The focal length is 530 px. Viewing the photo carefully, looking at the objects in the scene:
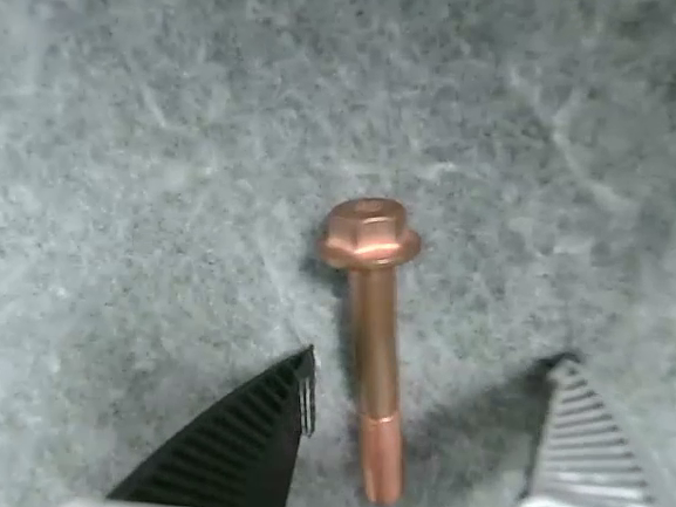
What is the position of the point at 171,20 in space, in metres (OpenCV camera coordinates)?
(-0.032, -0.044, 0.101)

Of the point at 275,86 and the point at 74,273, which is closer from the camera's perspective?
the point at 275,86

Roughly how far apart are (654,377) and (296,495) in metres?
0.092

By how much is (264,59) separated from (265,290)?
49 millimetres

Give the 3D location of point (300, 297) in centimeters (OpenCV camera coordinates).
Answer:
(-0.8, 1.0, 11.9)

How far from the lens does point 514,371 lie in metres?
0.117

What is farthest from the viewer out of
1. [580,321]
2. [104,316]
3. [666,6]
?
[104,316]

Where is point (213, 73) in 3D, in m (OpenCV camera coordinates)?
(-0.024, -0.035, 0.104)

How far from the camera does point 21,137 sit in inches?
4.58

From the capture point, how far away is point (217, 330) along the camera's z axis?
0.413ft

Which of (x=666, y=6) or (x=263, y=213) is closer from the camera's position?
(x=666, y=6)

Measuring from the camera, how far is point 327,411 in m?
0.130

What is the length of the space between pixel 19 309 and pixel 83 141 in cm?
5.1

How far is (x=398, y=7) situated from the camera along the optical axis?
0.306 ft

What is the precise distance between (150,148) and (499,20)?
2.85 inches

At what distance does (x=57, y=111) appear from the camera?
0.370 ft

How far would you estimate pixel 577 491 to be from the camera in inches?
3.05

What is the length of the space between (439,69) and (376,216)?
0.093 ft

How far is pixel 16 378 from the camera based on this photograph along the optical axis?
14.4cm

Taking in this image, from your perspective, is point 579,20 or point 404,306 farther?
point 404,306

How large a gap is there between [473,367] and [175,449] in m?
0.065

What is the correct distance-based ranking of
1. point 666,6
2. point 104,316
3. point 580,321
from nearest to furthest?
point 666,6 → point 580,321 → point 104,316

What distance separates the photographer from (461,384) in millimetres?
121
